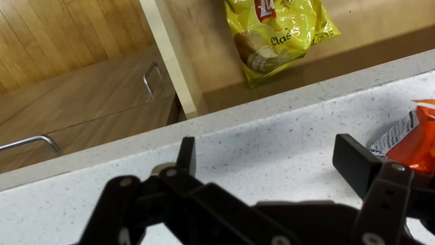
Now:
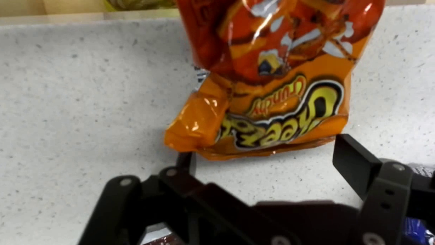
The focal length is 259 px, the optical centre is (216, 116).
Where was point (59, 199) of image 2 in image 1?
hidden
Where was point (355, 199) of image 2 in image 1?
out of view
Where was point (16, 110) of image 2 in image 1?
[249, 171]
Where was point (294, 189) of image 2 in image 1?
out of view
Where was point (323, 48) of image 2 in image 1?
out of view
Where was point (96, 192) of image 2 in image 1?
hidden
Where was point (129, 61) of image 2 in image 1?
[327, 126]
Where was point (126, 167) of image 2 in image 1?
[317, 198]
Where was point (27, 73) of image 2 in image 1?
[259, 147]
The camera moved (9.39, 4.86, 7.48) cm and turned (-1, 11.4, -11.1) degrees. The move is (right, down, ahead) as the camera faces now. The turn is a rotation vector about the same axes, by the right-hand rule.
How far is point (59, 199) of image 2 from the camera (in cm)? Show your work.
Same point in image 1: hidden, so can't triangulate
Depth ~ 19.2 cm
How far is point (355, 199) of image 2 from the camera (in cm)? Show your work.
Same point in image 1: out of view, so can't triangulate
Depth ~ 23.0 cm
